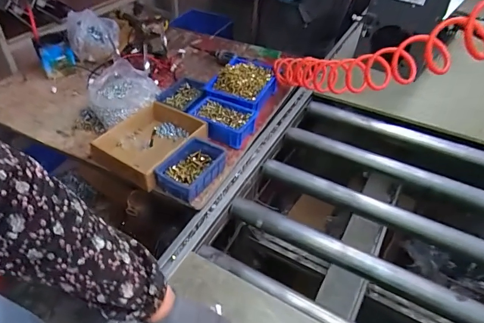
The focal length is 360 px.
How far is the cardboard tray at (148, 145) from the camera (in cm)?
85.8
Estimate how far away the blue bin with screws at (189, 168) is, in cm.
79.0
